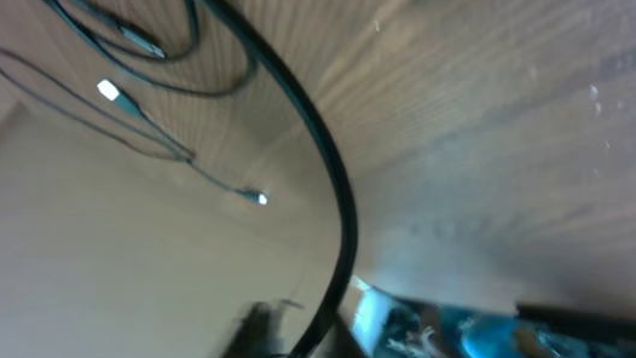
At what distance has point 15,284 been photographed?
0.66m

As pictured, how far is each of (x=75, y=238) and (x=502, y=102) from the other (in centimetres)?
76.2

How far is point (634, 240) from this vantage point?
0.791 ft

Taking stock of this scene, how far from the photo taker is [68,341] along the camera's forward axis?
2.220ft

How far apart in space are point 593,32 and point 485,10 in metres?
0.04

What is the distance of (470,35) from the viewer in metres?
0.15

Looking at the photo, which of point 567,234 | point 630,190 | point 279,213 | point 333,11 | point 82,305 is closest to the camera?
point 333,11

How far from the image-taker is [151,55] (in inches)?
11.13

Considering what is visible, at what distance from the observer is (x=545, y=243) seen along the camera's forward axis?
0.974ft

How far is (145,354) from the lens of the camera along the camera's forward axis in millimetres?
714

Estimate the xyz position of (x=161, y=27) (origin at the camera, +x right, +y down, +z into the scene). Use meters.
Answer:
(-0.099, -0.096, 0.243)

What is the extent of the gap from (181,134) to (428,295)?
1.596 feet

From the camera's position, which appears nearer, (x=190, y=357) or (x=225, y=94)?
(x=225, y=94)

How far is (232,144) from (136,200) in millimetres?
461

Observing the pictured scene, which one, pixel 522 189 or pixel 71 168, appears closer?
pixel 522 189

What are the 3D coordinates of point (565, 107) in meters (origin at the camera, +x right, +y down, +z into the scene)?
(0.104, -0.030, 0.168)

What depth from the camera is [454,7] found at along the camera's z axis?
14.7cm

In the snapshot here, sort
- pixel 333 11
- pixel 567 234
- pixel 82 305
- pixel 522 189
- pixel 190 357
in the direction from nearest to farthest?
pixel 333 11 → pixel 522 189 → pixel 567 234 → pixel 82 305 → pixel 190 357

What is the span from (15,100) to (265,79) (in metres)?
0.63

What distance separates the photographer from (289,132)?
305mm

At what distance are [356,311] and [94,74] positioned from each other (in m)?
0.70

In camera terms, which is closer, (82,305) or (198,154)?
(198,154)

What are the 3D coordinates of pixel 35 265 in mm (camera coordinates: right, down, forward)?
(-505, 155, 678)
